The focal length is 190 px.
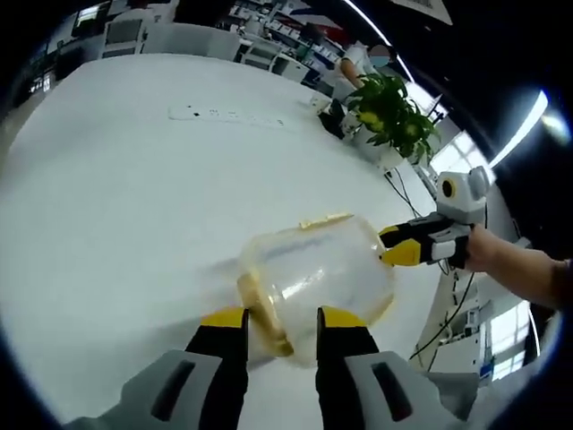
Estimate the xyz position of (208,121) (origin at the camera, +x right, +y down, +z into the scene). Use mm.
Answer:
(-137, -184, 293)

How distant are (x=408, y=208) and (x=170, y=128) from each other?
0.780m

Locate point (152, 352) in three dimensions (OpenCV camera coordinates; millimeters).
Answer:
(-112, 112, 104)

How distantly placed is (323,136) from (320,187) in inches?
10.02

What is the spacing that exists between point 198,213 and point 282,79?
0.905 metres

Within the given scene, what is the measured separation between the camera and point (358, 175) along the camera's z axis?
1.601ft

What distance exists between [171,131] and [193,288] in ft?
0.792

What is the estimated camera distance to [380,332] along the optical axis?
0.781 ft

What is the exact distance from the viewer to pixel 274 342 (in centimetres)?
10.1

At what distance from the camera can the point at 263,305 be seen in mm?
107

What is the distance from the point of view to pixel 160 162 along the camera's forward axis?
0.667 ft

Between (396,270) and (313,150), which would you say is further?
(313,150)

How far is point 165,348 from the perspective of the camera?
0.112m

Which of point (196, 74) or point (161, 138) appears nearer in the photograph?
point (161, 138)

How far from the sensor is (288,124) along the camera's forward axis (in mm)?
438

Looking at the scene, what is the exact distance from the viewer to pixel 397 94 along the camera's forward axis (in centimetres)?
42.0
